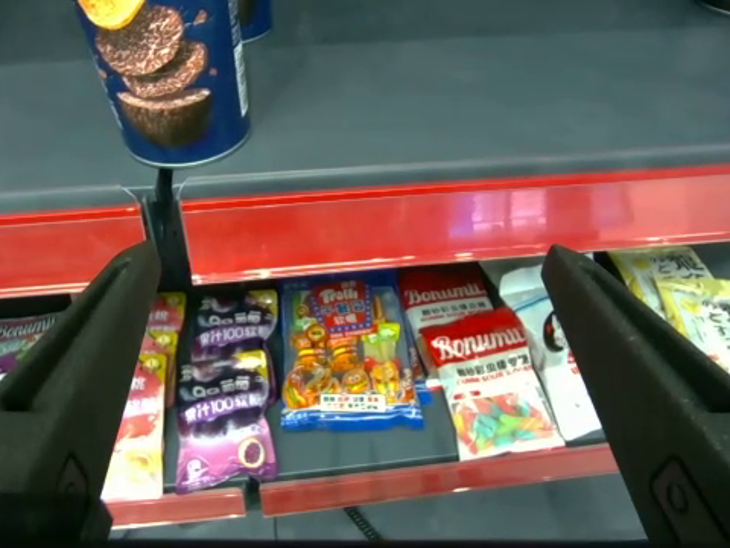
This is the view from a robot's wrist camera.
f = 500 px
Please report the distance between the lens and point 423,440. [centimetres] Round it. I'd estimate 58 centimetres.
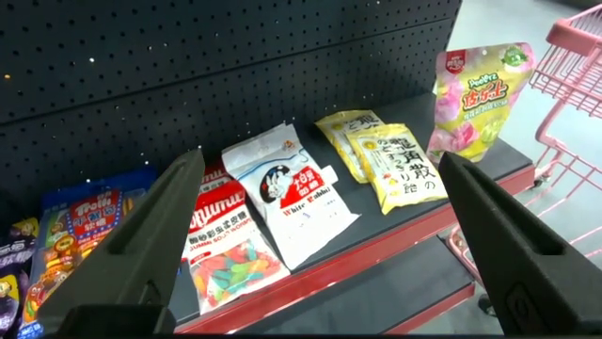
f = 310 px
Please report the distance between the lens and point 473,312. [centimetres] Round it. I'd estimate 89 centimetres.
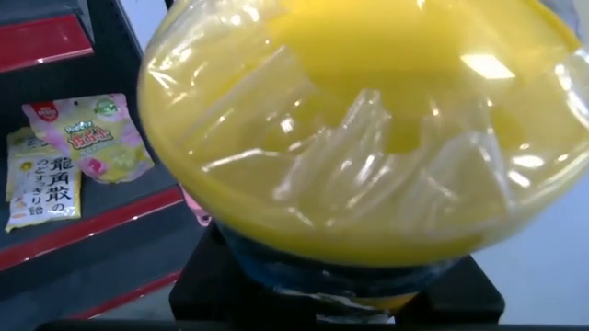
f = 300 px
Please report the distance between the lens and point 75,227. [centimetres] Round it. I'd estimate 63 centimetres.
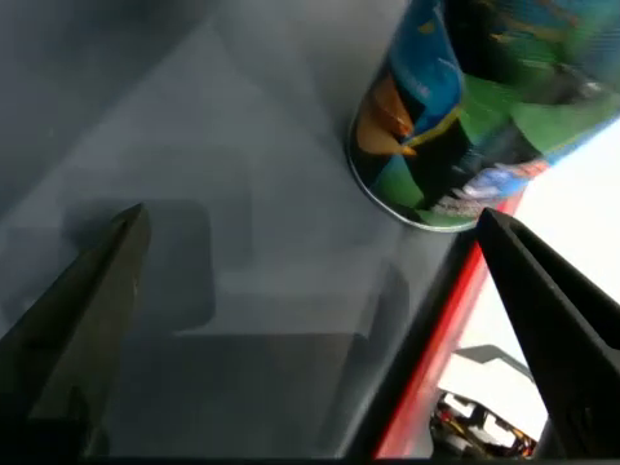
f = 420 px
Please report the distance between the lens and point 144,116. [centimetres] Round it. I'd estimate 17 centimetres.
